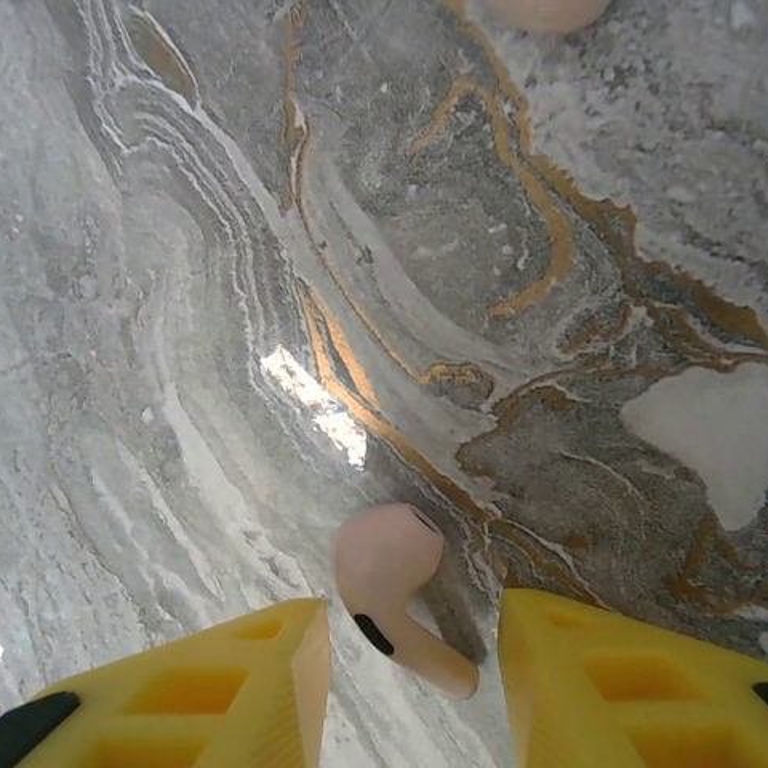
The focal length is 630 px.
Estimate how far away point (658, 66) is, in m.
0.071
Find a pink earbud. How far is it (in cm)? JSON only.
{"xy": [392, 580], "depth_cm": 8.7}
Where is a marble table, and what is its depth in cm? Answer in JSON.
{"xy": [133, 320], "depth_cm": 10.5}
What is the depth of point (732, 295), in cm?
7.4
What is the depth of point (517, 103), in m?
0.077
